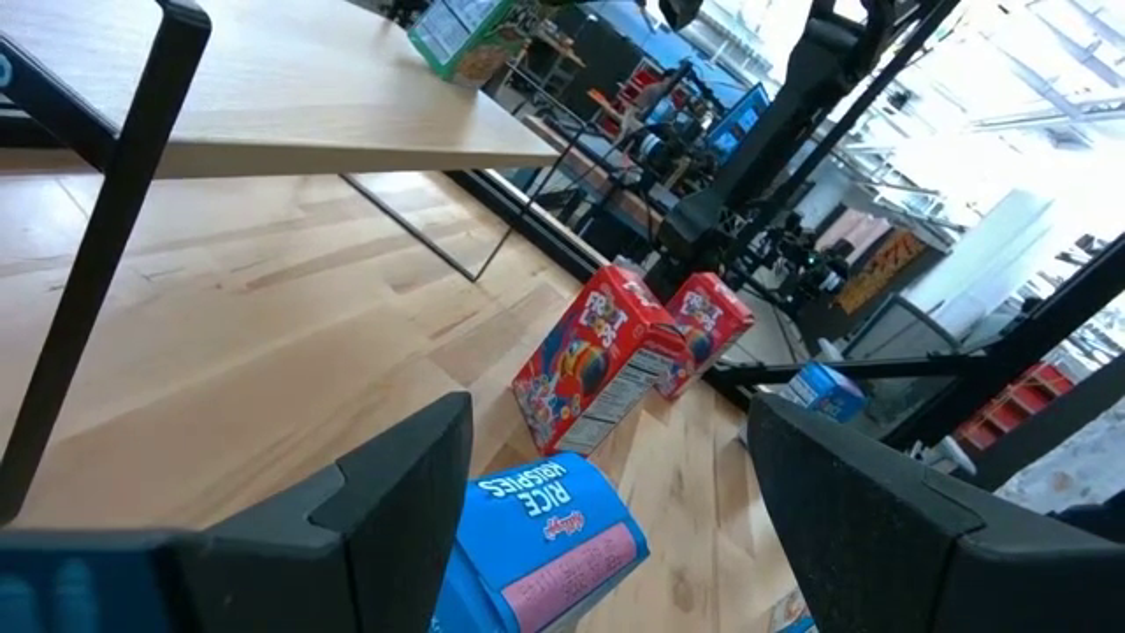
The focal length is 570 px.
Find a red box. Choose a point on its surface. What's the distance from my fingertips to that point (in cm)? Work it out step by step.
Where the fingertips would meet: at (618, 421), depth: about 11.0 cm
Red box: at (600, 361), depth: about 37.8 cm
Forward = object depth - fingertip depth = 37.8 - 11.0 = 26.8 cm
Right of the fingertips: about 1.3 cm
Down from the fingertips: about 0.7 cm
Total distance = sqrt(forward^2 + right^2 + down^2) = sqrt(26.8^2 + 1.3^2 + 0.7^2) = 26.8 cm
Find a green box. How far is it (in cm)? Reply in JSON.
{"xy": [470, 34], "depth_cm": 41.4}
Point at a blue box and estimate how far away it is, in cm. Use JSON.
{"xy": [821, 389], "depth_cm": 60.0}
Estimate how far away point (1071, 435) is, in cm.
306.6
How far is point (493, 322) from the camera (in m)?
0.51
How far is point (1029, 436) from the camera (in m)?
3.24
